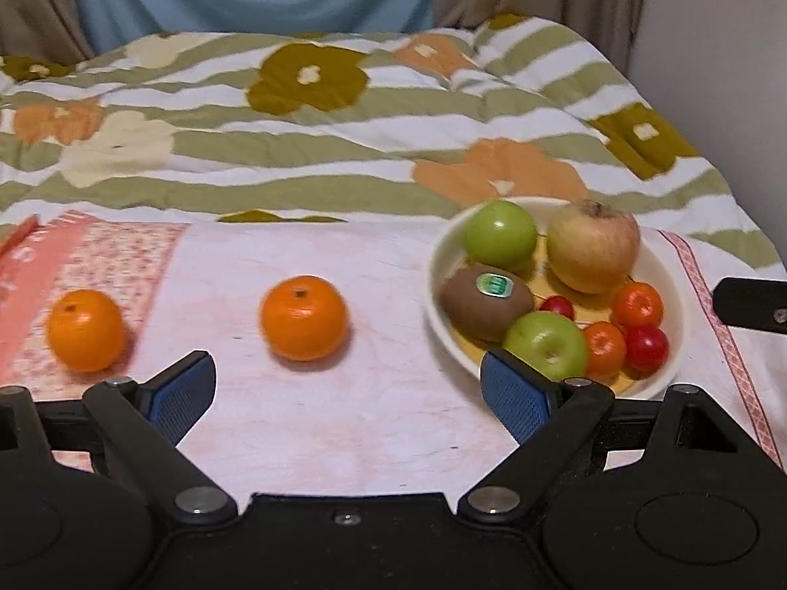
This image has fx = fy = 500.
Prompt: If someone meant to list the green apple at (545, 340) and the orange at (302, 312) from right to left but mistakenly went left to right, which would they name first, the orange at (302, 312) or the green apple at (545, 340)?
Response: the orange

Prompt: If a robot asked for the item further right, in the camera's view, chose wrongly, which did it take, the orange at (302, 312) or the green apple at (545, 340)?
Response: the orange

